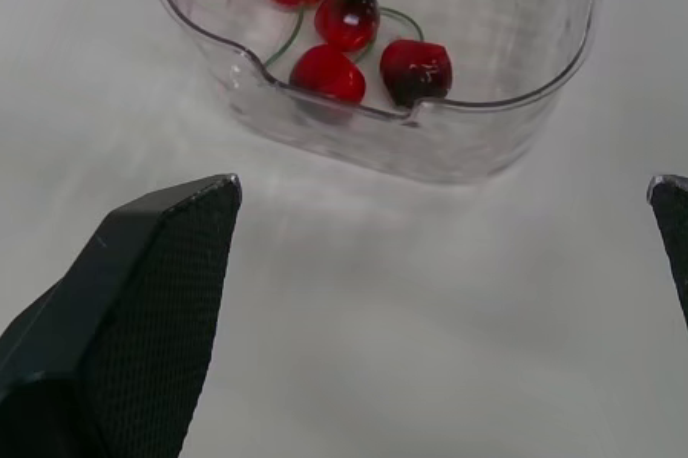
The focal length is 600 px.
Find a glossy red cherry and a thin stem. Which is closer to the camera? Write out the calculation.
Glossy red cherry: pixel (414, 66), depth ≈ 24.8 cm
Thin stem: pixel (299, 23), depth ≈ 28.0 cm
Compare the depths: 24.8 < 28.0
Closer to the camera: glossy red cherry
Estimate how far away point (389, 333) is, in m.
0.218
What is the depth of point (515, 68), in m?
0.278
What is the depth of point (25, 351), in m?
0.056
